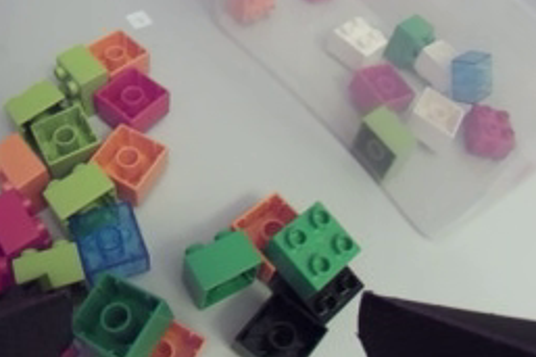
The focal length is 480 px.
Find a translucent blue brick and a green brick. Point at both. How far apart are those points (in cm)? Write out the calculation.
Translucent blue brick: at (474, 61), depth ~ 17.1 cm
Green brick: at (311, 249), depth ~ 20.8 cm
Offset across the image ~ 10.2 cm
Depth offset = 20.8 - 17.1 = 3.7 cm
Distance = sqrt(offset across the image**2 + depth offset**2) = sqrt(10.2**2 + 3.7**2) = 10.9 cm
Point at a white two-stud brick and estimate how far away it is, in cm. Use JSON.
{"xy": [436, 113], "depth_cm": 20.7}
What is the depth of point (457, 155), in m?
0.209
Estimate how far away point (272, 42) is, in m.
0.295
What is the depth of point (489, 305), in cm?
24.5
